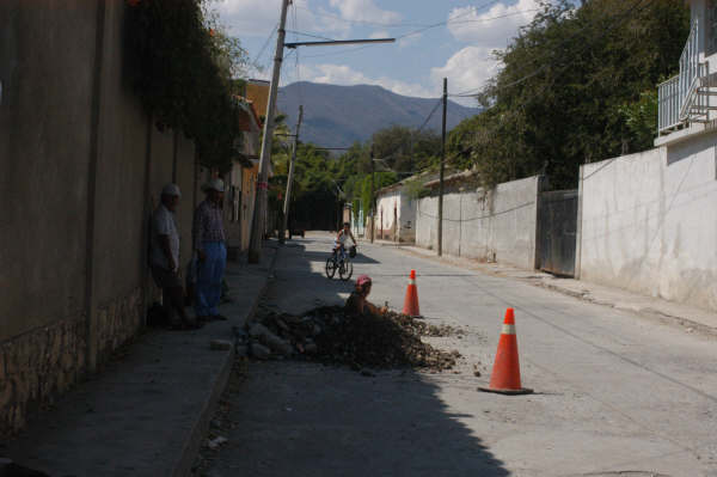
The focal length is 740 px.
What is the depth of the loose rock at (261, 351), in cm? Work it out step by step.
Endpoints: (249, 348), (271, 353)
True size: about 25.0 cm
Size in pixels = sqrt((271 - 249)^2 + (353 - 348)^2) = 23 px
Distance = focal length * true size / size in pixels = 740 * 25.0 / 23 = 804.3 cm
